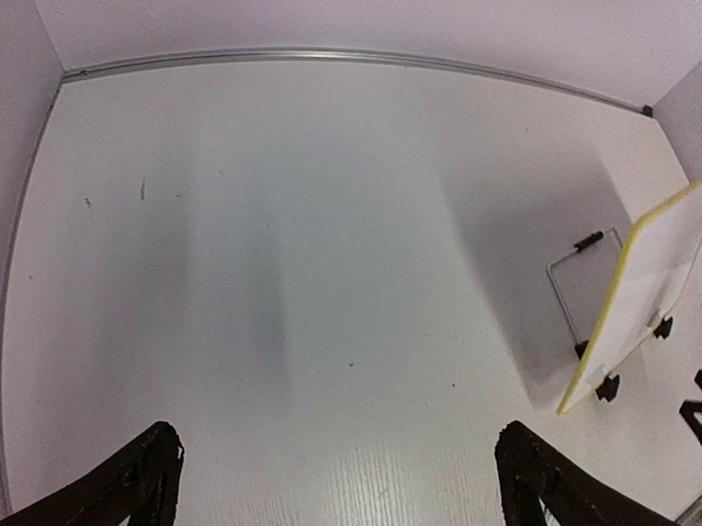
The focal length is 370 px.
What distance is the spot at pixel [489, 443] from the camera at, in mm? 302
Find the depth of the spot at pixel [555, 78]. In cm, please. 56.2
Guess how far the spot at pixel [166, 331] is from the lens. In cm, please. 29.5
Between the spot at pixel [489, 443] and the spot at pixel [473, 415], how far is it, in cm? 3.4
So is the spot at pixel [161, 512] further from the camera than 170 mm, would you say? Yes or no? No
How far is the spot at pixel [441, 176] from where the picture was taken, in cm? 40.1
